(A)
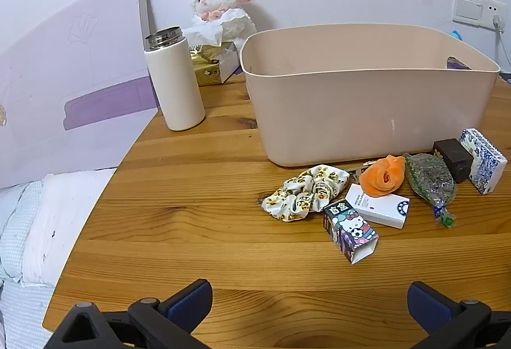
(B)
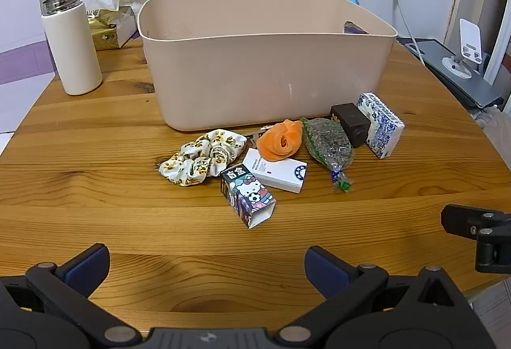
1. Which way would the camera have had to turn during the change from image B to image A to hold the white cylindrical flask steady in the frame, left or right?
right
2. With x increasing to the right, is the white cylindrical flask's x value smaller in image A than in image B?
no
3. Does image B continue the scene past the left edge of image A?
no
